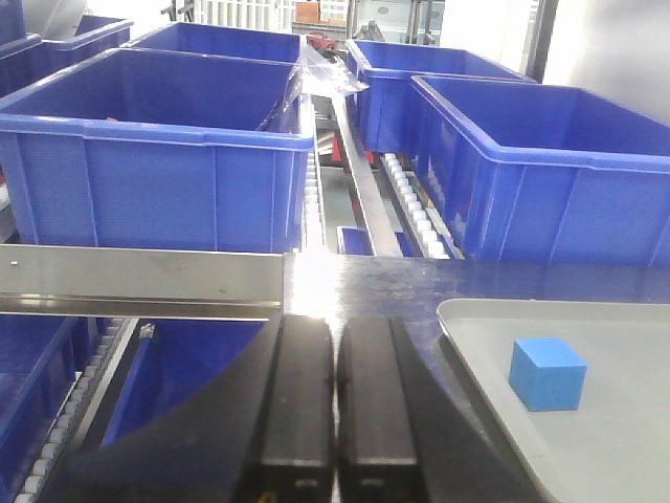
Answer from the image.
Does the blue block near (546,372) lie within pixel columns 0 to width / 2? No.
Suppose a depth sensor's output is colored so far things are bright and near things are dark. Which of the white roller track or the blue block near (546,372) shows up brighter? The white roller track.
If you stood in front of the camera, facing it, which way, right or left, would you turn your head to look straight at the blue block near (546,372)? Left.
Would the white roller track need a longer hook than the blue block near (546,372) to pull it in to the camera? Yes.
